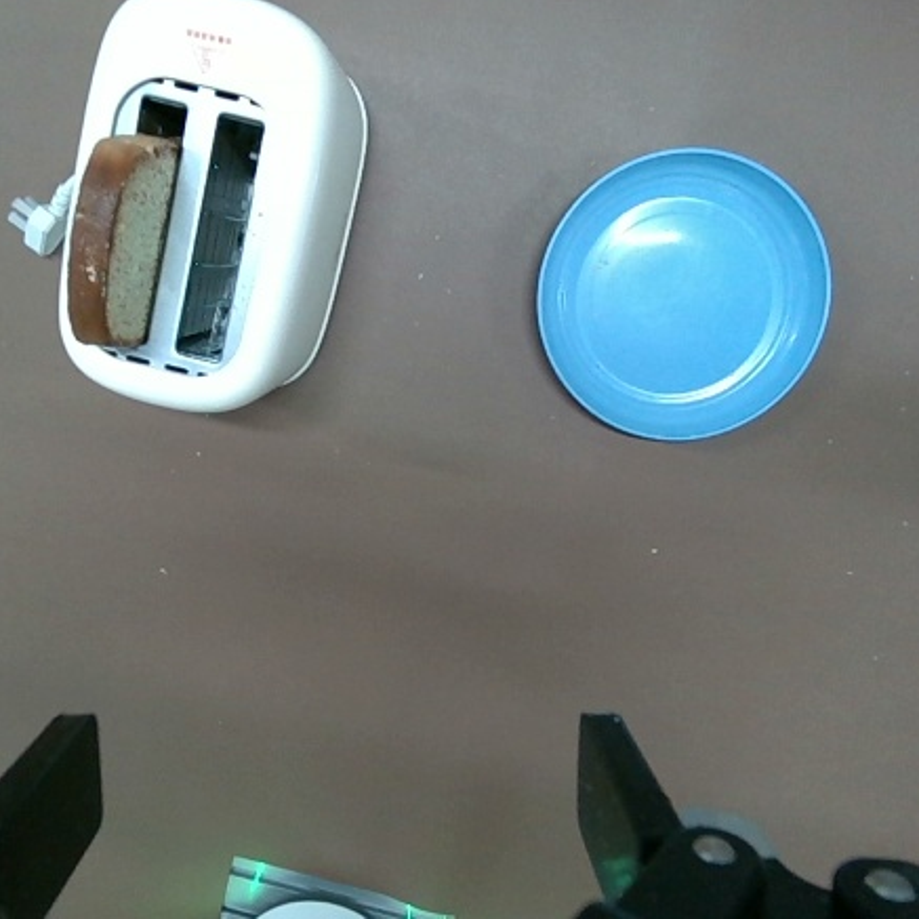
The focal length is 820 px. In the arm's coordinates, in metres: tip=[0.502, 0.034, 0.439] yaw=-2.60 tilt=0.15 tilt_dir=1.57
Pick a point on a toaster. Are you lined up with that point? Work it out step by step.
Toaster: at (211, 68)
Spot straight below the gripper: (427, 377)
Offset right in the image ≈ -0.102 m
Offset up in the image ≈ 0.186 m
Image right, in the arm's axes = (cos(yaw), sin(yaw)) = (cos(-2.60), sin(-2.60)) = (-0.857, -0.516)
Image up, in the arm's axes = (-sin(yaw), cos(yaw)) = (0.516, -0.857)
Move = offset right × image right + offset up × image up = -0.102 × (-0.857, -0.516) + 0.186 × (0.516, -0.857) = (0.183, -0.107) m
Target = tip + move = (0.502, 0.034) + (0.183, -0.107) = (0.685, -0.073) m
Length of the move = √(0.183² + (-0.107)²) = 0.212 m
Lined up (within 0.02 m)? 0.212 ≥ 0.02, so no
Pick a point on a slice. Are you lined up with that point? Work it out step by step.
Slice: at (127, 184)
Spot straight below the gripper: (427, 377)
Offset right in the image ≈ -0.126 m
Offset up in the image ≈ 0.126 m
Image right, in the arm's axes = (cos(yaw), sin(yaw)) = (cos(-2.60), sin(-2.60)) = (-0.857, -0.516)
Image up, in the arm's axes = (-sin(yaw), cos(yaw)) = (0.516, -0.857)
Move = offset right × image right + offset up × image up = -0.126 × (-0.857, -0.516) + 0.126 × (0.516, -0.857) = (0.173, -0.043) m
Target = tip + move = (0.502, 0.034) + (0.173, -0.043) = (0.675, -0.009) m
Length of the move = √(0.173² + (-0.043)²) = 0.178 m
Lined up (within 0.02 m)? 0.178 ≥ 0.02, so no
